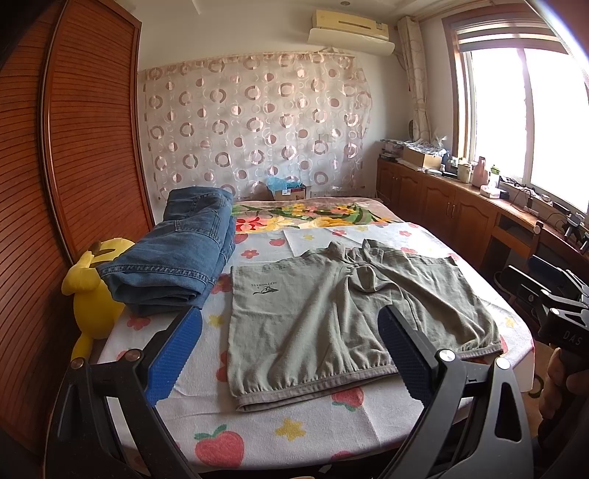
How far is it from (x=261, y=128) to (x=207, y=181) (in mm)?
693

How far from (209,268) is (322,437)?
0.839 ft

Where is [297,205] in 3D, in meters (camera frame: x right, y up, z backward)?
(0.056, 0.283, -1.437)

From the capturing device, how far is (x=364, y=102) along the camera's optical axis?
176.5 centimetres

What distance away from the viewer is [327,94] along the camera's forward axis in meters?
1.710

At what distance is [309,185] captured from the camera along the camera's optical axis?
2104 millimetres

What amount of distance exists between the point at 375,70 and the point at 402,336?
247.5 cm

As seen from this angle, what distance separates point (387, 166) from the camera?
1.926m

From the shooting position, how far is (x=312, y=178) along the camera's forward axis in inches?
81.89

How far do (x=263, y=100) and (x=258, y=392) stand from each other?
209.4 cm

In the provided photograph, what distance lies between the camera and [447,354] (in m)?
0.062

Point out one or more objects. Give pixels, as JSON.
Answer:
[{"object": "wooden wardrobe", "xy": [74, 147]}, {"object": "yellow plush toy", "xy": [92, 291]}]

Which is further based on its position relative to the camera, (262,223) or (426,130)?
(426,130)

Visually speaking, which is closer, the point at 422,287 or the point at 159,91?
the point at 422,287

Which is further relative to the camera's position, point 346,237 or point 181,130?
point 181,130

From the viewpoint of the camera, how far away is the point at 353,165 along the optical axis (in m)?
2.055

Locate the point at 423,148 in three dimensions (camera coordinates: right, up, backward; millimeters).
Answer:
(1162, 875, -1584)

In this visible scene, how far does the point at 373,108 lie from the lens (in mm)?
1803
